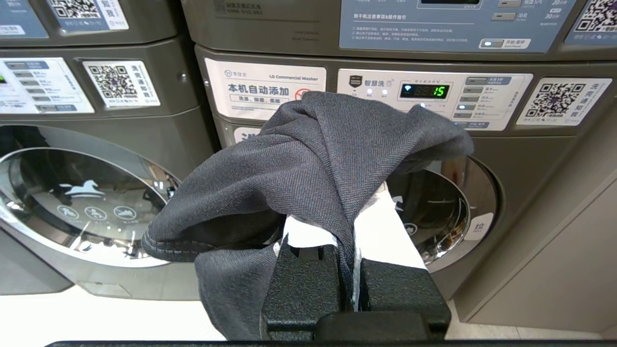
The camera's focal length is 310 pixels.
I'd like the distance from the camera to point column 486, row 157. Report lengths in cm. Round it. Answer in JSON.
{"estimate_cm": 58}
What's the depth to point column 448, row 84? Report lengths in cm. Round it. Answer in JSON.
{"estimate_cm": 46}
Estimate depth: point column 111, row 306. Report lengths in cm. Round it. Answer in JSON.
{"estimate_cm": 117}
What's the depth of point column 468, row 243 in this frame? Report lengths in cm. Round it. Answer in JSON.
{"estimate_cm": 78}
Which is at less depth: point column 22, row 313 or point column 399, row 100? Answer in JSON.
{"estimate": "point column 399, row 100"}
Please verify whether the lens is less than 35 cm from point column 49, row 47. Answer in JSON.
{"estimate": false}
